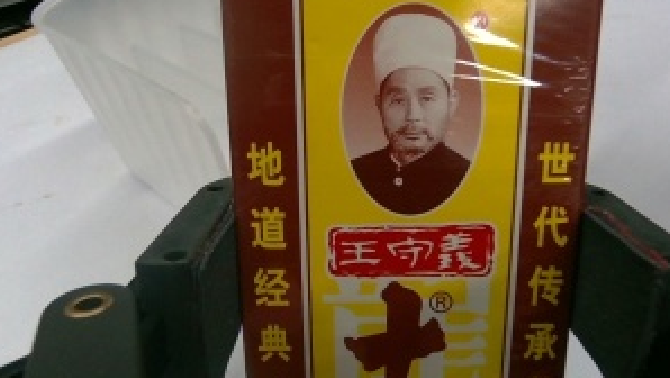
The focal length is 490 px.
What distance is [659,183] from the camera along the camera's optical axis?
9.93 inches

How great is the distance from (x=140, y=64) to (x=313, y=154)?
20.6 centimetres

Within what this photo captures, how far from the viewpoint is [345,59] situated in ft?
0.232

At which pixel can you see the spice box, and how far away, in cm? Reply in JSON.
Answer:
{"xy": [412, 192], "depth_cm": 7.4}

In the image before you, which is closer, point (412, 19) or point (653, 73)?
point (412, 19)

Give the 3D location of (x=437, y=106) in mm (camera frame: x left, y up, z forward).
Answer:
(-15, 12, 71)

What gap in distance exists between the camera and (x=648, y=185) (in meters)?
0.252

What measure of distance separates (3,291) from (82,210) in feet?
0.166

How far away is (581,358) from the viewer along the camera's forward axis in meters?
0.187

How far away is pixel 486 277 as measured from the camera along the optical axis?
76 millimetres

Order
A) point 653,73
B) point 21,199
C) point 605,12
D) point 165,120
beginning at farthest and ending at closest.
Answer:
point 605,12 > point 653,73 > point 21,199 > point 165,120

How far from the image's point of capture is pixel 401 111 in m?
0.072

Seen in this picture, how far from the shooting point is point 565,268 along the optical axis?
0.249 ft

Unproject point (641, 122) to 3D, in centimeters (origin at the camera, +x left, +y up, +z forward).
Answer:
(-18.7, 4.0, 28.8)

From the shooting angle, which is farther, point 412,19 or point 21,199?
point 21,199

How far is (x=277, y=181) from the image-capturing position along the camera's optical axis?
75mm

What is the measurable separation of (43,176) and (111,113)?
8.6cm

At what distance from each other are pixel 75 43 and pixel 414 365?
181mm
